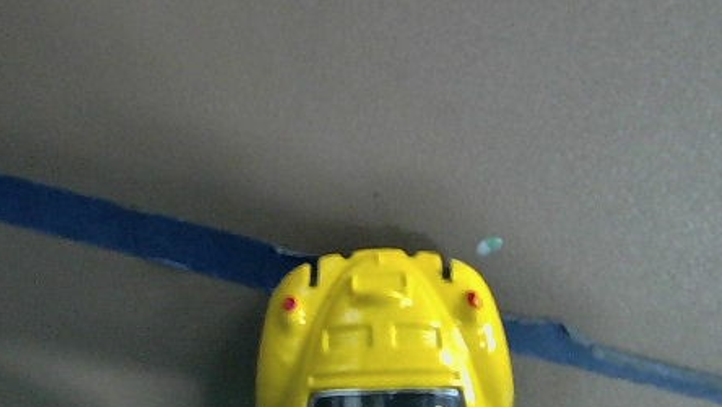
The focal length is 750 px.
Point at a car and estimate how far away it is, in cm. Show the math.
Location: (384, 368)
Endpoints: (257, 398), (513, 398)
Apparent span = 513 - 257 = 256 px
True span ≈ 4.4 cm
Depth = focal length × true span / apparent span = 750 × 4.4 / 256 = 12.9 cm
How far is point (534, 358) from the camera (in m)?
0.157
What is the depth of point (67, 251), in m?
0.156
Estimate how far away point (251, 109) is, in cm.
14.9
